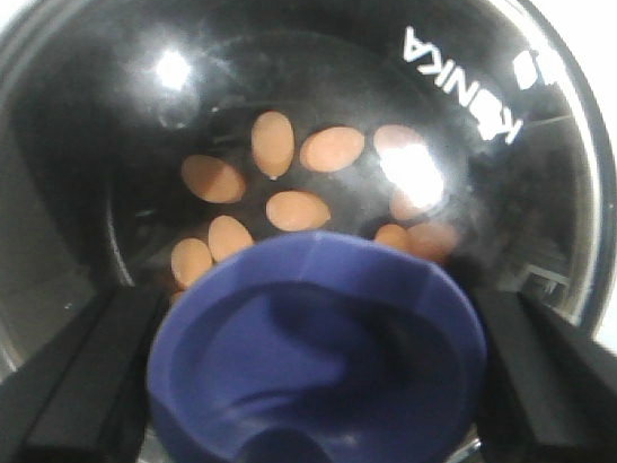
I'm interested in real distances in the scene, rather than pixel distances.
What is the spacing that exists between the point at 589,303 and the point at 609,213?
27 millimetres

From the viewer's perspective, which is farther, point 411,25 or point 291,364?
point 411,25

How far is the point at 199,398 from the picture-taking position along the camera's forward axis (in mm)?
96

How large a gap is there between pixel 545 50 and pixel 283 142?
103mm

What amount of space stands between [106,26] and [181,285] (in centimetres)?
11.3

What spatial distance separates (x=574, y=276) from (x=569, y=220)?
16mm

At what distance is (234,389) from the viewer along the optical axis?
0.323ft

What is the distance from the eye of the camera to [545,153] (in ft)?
0.52

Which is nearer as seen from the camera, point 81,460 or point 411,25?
point 81,460

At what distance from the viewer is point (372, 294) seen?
0.294 feet

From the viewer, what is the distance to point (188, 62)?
0.19 meters

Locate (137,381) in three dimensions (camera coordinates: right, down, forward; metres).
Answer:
(-0.027, 0.023, 0.090)

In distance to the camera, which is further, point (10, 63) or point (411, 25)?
point (411, 25)

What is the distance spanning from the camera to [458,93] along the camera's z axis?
18.6cm

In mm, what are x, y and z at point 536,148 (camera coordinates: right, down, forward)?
(67, -24, 162)

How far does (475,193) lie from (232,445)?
14.1 cm

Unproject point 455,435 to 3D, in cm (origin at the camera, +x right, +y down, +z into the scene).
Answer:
(2.6, 3.5, 9.9)

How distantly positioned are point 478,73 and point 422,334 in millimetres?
100

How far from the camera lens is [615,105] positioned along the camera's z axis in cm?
22.8

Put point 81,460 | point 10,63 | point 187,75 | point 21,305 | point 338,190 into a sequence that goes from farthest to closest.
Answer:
1. point 338,190
2. point 187,75
3. point 21,305
4. point 10,63
5. point 81,460

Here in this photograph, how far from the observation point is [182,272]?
223 millimetres

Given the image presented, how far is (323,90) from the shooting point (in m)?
0.21

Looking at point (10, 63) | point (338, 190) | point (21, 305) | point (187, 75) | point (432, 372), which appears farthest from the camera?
point (338, 190)
